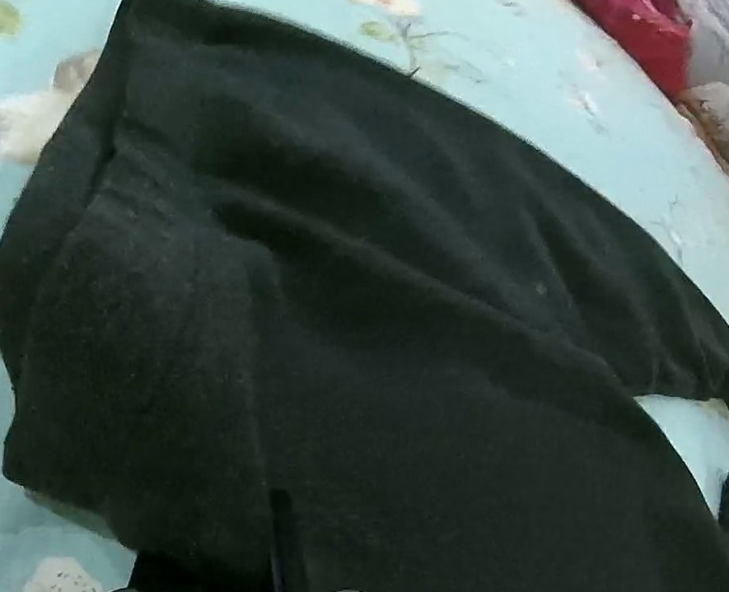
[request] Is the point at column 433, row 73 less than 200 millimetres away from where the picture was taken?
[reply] nope
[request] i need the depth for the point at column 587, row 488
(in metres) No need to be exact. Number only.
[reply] 0.20
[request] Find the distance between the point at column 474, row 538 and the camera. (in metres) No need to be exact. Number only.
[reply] 0.16
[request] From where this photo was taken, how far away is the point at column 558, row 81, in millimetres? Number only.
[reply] 433
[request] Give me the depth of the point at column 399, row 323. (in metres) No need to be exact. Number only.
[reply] 0.17
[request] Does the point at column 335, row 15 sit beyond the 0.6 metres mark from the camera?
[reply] nope
